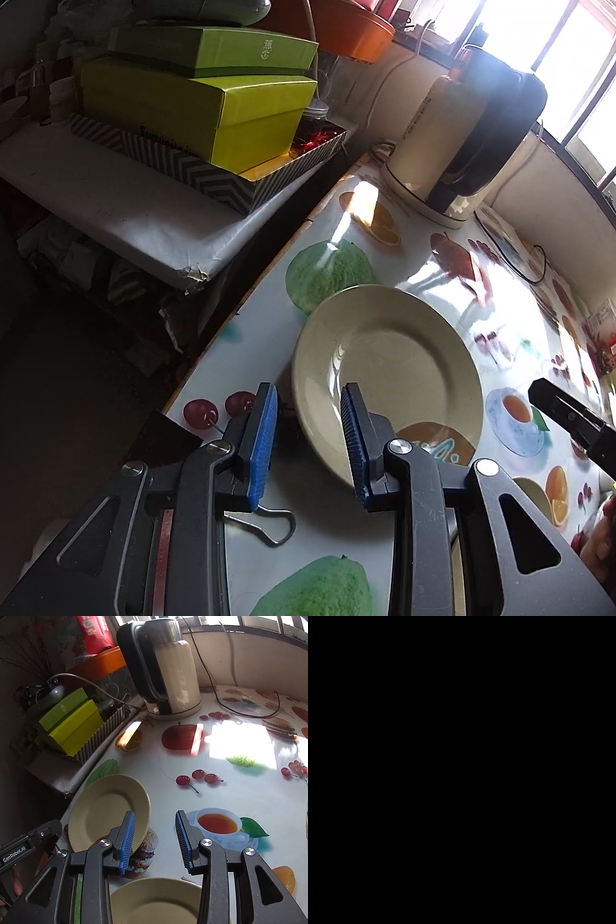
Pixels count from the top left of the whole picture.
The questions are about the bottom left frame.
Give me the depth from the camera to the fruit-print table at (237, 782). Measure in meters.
0.181 meters
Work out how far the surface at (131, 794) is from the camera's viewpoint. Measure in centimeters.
20.7 centimeters
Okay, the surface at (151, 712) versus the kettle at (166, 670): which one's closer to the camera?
the kettle at (166, 670)
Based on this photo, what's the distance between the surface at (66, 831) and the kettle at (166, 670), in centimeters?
35.6 centimeters
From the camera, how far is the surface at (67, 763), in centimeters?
36.1 centimeters
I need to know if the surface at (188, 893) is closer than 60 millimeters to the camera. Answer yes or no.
no
